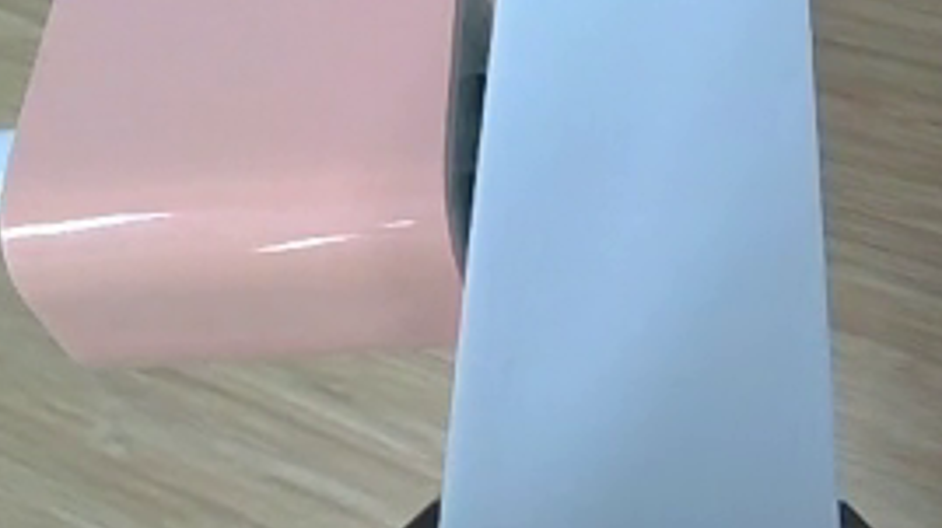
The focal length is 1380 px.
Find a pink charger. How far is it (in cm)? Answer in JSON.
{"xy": [239, 166], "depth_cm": 12.5}
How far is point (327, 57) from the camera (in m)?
0.130
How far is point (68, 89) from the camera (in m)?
0.131
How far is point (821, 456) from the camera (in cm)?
10.6
